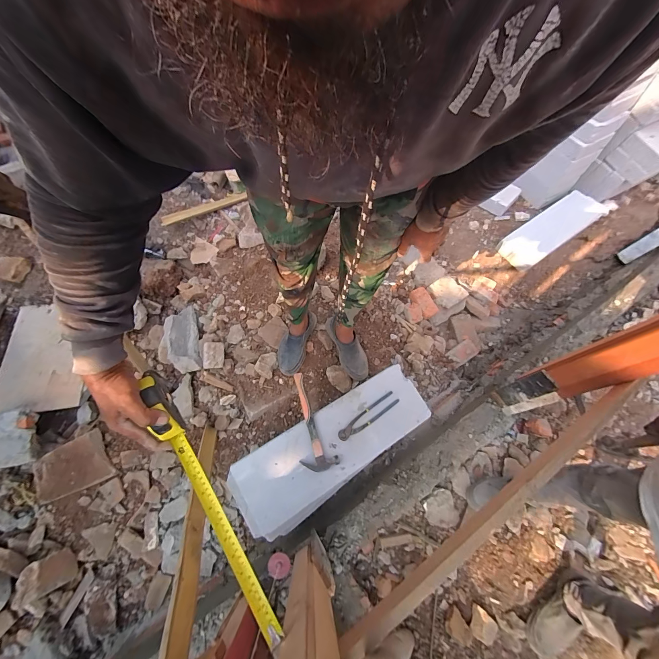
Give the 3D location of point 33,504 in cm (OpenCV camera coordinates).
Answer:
(-102.9, 60.9, 102.0)

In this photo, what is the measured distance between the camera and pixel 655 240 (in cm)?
165.2

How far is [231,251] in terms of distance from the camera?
4.889 feet

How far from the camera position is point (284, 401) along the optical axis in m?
1.183

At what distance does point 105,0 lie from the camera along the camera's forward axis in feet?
0.574

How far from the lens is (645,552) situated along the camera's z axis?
109.1 centimetres

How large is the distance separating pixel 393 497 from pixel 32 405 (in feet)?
4.446

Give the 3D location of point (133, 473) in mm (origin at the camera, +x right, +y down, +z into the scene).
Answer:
(-723, 530, 1089)

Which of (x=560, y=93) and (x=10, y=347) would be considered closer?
(x=560, y=93)

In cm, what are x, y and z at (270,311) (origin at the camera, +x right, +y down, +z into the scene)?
(-25.9, -7.7, 131.3)

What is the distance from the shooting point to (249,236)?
1.449 meters

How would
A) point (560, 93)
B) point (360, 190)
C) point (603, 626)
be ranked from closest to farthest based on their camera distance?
1. point (560, 93)
2. point (360, 190)
3. point (603, 626)

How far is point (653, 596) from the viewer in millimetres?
1018

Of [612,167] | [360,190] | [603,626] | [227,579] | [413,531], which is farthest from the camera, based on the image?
[612,167]

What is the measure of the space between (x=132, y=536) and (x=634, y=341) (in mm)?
1521

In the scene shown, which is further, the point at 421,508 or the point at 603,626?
the point at 421,508

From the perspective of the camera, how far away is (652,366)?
65.8cm

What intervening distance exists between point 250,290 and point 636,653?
1.515 m

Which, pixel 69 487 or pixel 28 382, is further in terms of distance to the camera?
pixel 28 382

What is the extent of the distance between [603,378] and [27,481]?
184.3cm

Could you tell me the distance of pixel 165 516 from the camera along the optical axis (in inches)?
40.57

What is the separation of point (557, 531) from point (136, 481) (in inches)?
61.04

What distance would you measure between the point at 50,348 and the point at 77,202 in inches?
51.07
